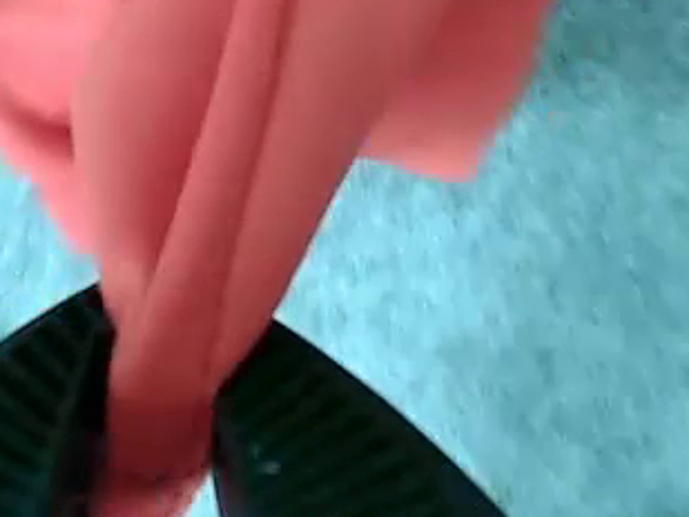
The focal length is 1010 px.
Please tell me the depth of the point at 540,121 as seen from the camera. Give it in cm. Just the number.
22
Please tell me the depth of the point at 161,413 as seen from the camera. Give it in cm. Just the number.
12
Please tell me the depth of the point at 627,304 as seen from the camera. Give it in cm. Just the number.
24
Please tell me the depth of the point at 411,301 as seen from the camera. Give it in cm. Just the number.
24
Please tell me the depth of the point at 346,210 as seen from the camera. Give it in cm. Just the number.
24
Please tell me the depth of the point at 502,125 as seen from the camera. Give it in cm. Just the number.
23
